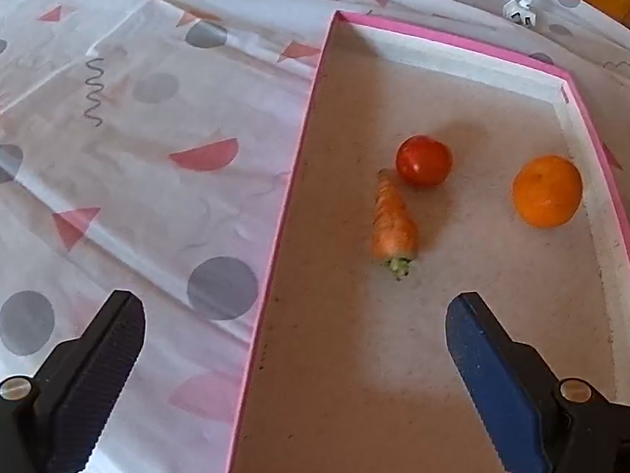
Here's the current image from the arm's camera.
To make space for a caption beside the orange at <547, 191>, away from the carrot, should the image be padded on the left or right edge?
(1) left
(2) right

(2)

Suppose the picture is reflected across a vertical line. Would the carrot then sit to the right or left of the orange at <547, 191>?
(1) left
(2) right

(2)

